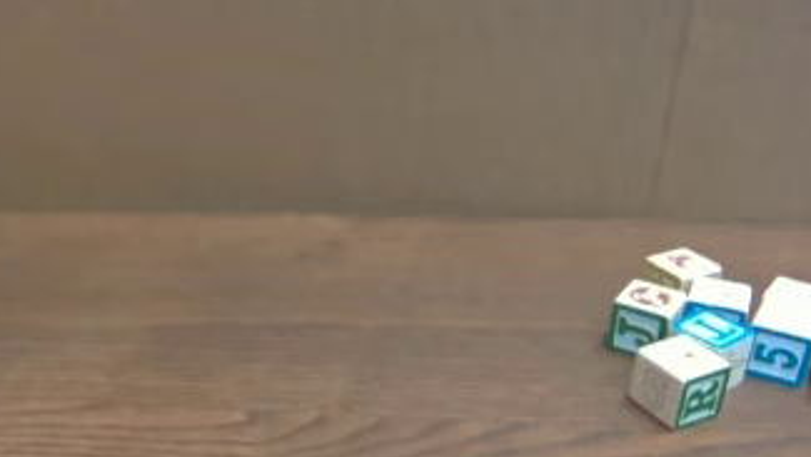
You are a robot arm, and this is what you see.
- In a list sorted by increasing x-coordinate, would an object exactly at the image centre come after or before the blue-edged cube seen at x=782, y=353?
(1) before
(2) after
- 1
- If the image were flipped top to bottom before planning, on which side, left or right, would the green-edged cube seen at x=682, y=380 appear?
(1) left
(2) right
- 2
- Pulling the blue-edged cube seen at x=782, y=353 to centre it in the picture: is the trailing edge its left or right side?
(1) left
(2) right
- 2
